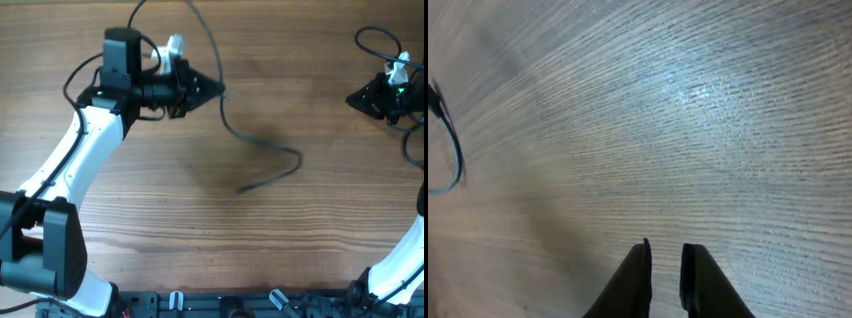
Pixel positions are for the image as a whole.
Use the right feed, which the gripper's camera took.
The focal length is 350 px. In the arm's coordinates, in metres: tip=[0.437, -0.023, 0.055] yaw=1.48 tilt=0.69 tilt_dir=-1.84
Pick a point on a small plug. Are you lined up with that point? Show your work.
Small plug: at (430, 95)
Where the gripper would land if lowered straight down: (773, 178)
Offset right in the picture ≈ -0.438 m
Offset up in the picture ≈ -0.026 m (measured parallel to the ground, though from here the point appears above the landing spot)
Picture right, in the arm's axes = (cos(yaw), sin(yaw)) = (cos(1.48), sin(1.48)) = (0.091, 0.996)
Picture up, in the arm's axes = (-sin(yaw), cos(yaw)) = (-0.996, 0.091)
Move = offset right × picture right + offset up × picture up = -0.438 × (0.091, 0.996) + (-0.026) × (-0.996, 0.091) = (-0.014, -0.439) m
New position = tip + move = (0.437, -0.023) + (-0.014, -0.439) = (0.423, -0.462) m
Distance to move = √((-0.014)² + (-0.439)²) = 0.439 m
Lined up (within 0.02 m)? 0.439 ≥ 0.02, so no
